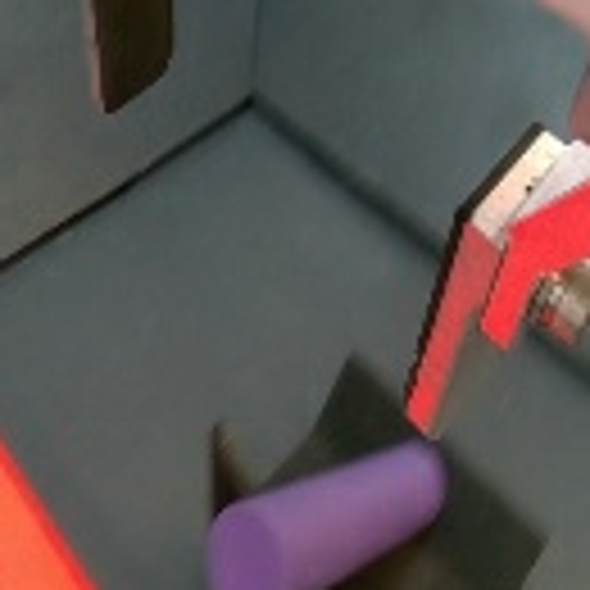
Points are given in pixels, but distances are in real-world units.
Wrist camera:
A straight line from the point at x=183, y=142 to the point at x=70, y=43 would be 101 mm long.
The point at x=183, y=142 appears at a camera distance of 540 mm.
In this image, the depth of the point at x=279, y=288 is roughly 464 mm.
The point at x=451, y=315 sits 116 mm from the camera.
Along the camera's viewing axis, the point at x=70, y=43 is 480 mm out.
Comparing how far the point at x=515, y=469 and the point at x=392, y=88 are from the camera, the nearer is the point at x=515, y=469.
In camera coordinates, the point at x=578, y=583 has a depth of 366 mm.
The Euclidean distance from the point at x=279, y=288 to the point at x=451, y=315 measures 351 mm.
